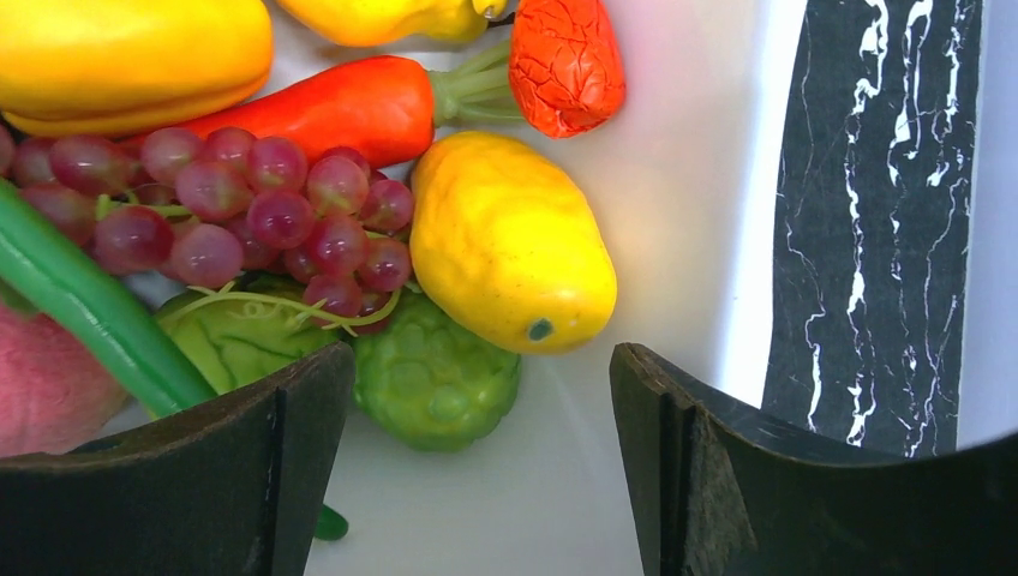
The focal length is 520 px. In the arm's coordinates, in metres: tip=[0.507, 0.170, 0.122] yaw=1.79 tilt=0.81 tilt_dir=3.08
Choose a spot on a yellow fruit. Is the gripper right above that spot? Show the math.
Yellow fruit: pixel (514, 269)
Going straight down, the gripper lands at: (452, 330)
Gap right in the image: about 0.008 m
Gap up in the image: about 0.024 m
Image right, in the arm's axes = (cos(yaw), sin(yaw)) = (cos(1.79), sin(1.79)) = (-0.217, 0.976)
Image up, in the arm's axes = (-sin(yaw), cos(yaw)) = (-0.976, -0.217)
Move = gap right * image right + gap up * image up = 0.008 * (-0.217, 0.976) + 0.024 * (-0.976, -0.217) = (-0.025, 0.003) m
Goal = tip + move = (0.507, 0.170) + (-0.025, 0.003) = (0.482, 0.173) m
Distance to move = sqrt((-0.025)^2 + 0.003^2) = 0.025 m
Lined up (within 0.02 m)? 0.025 >= 0.02, so no
